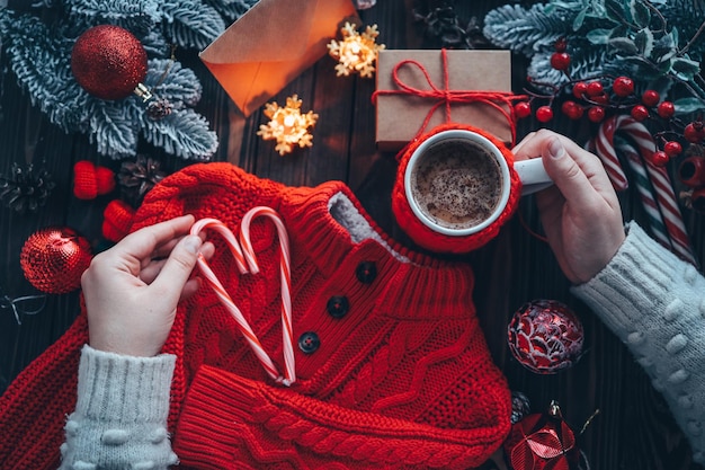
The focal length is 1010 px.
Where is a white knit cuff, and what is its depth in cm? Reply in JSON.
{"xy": [637, 285], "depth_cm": 82.4}
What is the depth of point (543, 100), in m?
0.903
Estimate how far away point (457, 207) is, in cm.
82.5
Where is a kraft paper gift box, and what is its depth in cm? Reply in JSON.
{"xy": [460, 79], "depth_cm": 86.1}
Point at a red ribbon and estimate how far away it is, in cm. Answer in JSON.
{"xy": [451, 95], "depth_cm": 85.6}
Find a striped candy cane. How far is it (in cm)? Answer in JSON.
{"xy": [251, 267], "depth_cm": 85.6}
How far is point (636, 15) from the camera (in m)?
0.829
